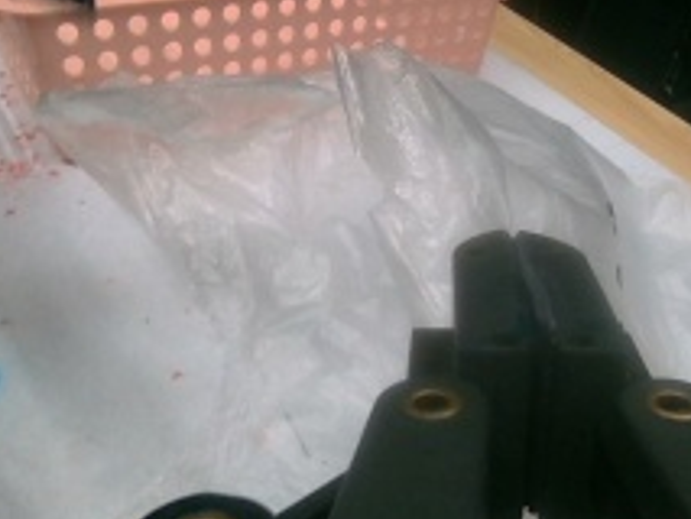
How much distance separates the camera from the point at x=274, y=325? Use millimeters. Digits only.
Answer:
296
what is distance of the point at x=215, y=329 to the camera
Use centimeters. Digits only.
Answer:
30.1
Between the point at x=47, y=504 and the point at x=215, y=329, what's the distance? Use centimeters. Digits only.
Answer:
8.8
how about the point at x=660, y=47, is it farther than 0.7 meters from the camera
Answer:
Yep
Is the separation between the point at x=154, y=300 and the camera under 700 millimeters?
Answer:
Yep
